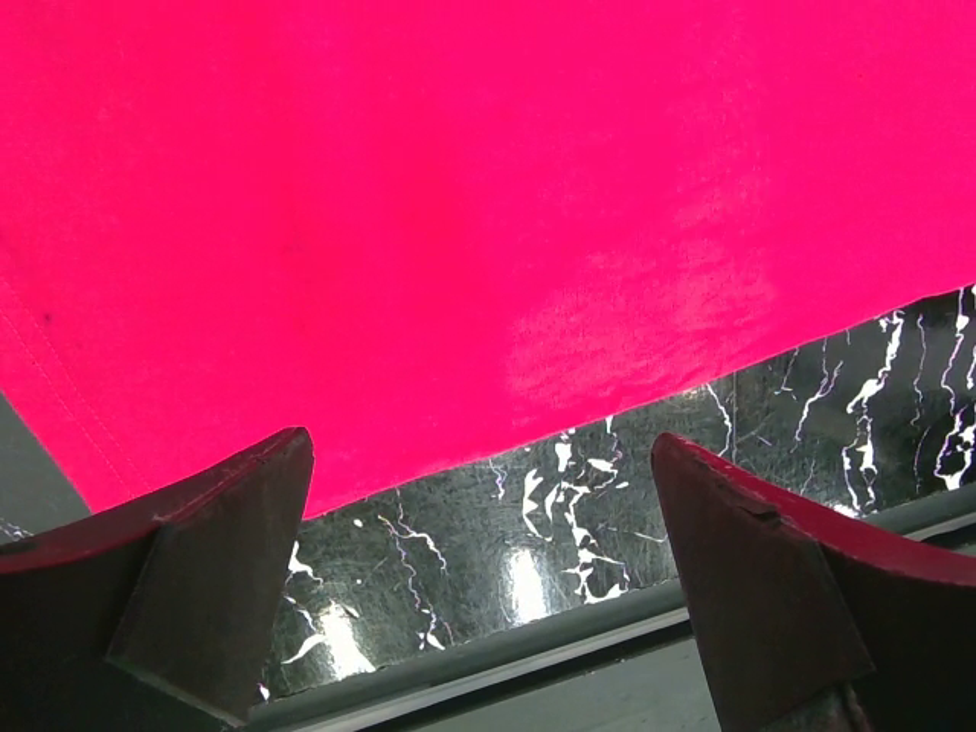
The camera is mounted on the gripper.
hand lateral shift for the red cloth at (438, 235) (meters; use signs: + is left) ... +0.018
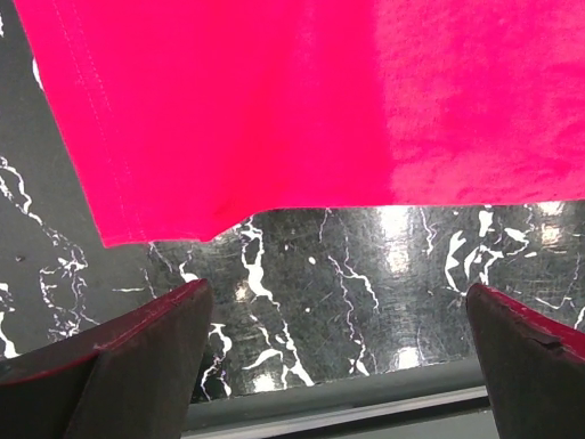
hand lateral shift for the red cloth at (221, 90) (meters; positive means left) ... +0.053
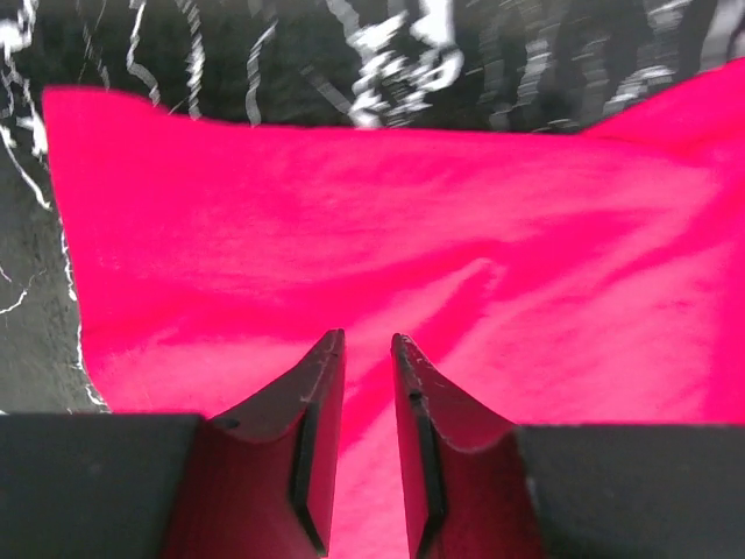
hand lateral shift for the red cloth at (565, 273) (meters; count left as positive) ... -0.128
